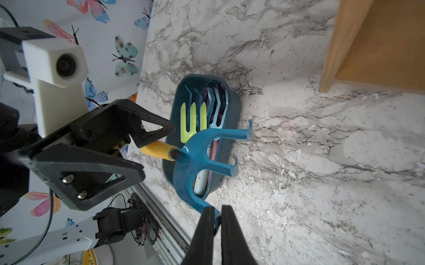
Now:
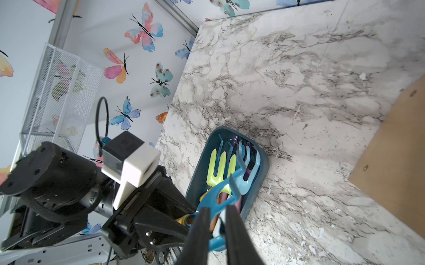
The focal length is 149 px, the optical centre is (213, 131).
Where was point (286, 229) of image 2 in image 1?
[265, 164]
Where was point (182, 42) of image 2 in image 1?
[140, 10]
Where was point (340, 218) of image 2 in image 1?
[315, 134]
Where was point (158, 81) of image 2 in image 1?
[121, 58]
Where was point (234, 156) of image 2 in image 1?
[204, 104]
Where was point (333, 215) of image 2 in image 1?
[308, 133]
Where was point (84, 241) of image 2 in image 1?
[58, 230]
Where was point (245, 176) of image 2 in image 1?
[217, 122]
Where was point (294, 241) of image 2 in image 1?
[274, 172]
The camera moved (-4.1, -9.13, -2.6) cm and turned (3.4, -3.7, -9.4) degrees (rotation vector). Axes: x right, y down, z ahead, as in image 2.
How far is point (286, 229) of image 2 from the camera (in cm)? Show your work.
Same point in image 1: (265, 164)
Lens distortion: small, but non-square pixels can throw off triangulation
Depth by eye ≈ 29.5 cm
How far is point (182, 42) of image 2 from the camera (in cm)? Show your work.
Same point in image 1: (140, 10)
Lens distortion: small, but non-square pixels can throw off triangulation
Depth by eye ≈ 69.8 cm
